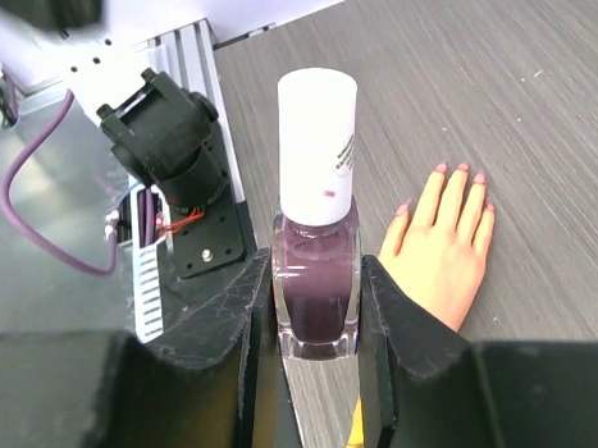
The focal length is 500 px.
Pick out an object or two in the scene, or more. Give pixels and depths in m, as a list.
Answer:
- dark purple nail polish bottle (315,279): 0.110 m
- white cap (316,147): 0.097 m

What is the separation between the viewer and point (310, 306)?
0.113 m

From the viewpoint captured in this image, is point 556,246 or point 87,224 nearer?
point 556,246

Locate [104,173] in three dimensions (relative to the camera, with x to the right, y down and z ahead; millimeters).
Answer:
(-232, -61, 611)

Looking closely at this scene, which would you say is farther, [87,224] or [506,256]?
[87,224]

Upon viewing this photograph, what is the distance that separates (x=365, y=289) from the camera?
0.112 meters

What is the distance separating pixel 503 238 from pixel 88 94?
363 millimetres

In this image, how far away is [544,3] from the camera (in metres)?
0.551

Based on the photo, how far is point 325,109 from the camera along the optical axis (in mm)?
93

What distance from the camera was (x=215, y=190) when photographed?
0.512 metres

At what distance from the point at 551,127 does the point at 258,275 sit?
44.2 centimetres

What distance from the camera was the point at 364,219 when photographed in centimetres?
47.3

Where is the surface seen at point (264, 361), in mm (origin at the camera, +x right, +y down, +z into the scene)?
(-5, 18, 68)

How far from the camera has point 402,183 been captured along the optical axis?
481 mm

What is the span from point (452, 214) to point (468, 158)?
8.3 centimetres

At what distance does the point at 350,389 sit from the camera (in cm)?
8.1

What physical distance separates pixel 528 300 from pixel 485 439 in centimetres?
40.4

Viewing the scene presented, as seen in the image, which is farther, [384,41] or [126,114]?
[384,41]
